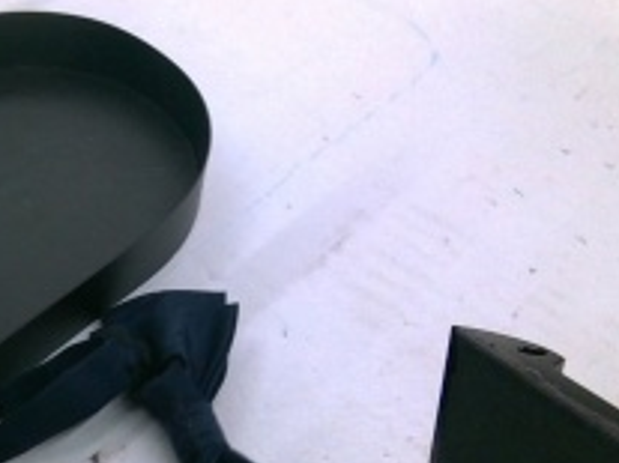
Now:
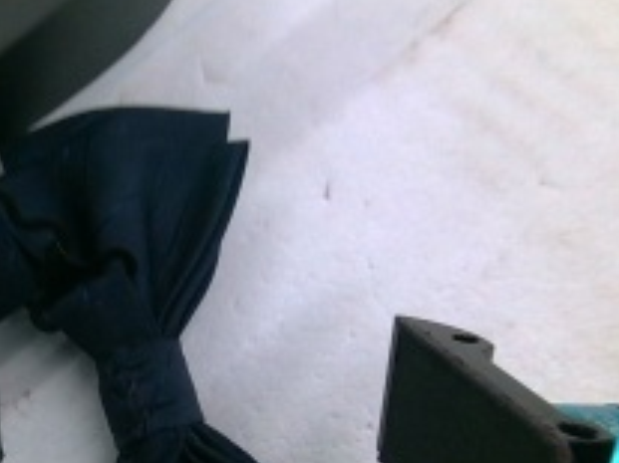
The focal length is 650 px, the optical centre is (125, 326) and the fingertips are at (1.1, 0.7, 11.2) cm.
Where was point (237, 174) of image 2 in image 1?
[234, 321]
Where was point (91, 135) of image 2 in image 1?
[152, 304]
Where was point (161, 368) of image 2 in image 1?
[204, 416]
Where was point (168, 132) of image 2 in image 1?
[194, 301]
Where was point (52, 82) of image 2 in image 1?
[125, 282]
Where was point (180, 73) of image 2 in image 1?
[195, 275]
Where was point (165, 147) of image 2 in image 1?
[193, 308]
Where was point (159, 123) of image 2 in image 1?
[188, 297]
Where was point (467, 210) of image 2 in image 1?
[365, 339]
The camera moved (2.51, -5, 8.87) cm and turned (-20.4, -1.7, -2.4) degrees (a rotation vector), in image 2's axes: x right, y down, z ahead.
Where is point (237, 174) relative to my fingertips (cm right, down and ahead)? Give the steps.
In image 1: (234, 321)
Lens distortion: small
With the camera's turn undone = (234, 321) rotated by (20.4, 1.7, 2.4) degrees = (268, 83)
Parallax in y = 83 - 174 = -91 px
Pixels from centre = 83 - 326 = -243 px
Depth = (focal length * move down - pixels from centre * move ahead) / parallax = (650 * (-5) - (-243) * 8.87) / (-91) = (-3250 - (-2155.41)) / (-91) = -1094.59 / (-91) = 12.0 cm
Right of the camera = (x - centre x) * depth / focal length = (237 - 125) * 12.0 / 650 = 2.1 cm
Down from the camera = (y - centre y) * depth / focal length = (174 - 326) * 12.0 / 650 = -2.8 cm
Offset = (right, down, depth) - fingertips = (2.1, -2.8, 12.0) - (1.1, 0.7, 11.2) = (1.0, -3.5, 0.8) cm
Would closing now pinch that exact spot? no
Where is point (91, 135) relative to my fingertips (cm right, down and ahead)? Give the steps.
In image 1: (152, 304)
Lens distortion: small
With the camera's turn undone = (152, 304) rotated by (20.4, 1.7, 2.4) degrees = (181, 60)
Parallax in x = 181 - 91 = 90 px
Pixels from centre = 181 - 125 = 56 px
Depth = (focal length * move right - pixels from centre * move ahead) / parallax = (650 * 2.51 - 56 * 8.87) / 90 = (1631.5 - 496.72) / 90 = 1134.78 / 90 = 12.6 cm
Right of the camera = (x - centre x) * depth / focal length = (91 - 125) * 12.6 / 650 = -0.7 cm
Down from the camera = (y - centre y) * depth / focal length = (135 - 326) * 12.6 / 650 = -3.7 cm
Offset = (right, down, depth) - fingertips = (-0.7, -3.7, 12.6) - (1.1, 0.7, 11.2) = (-1.8, -4.4, 1.4) cm
Would closing now pinch that exact spot? no
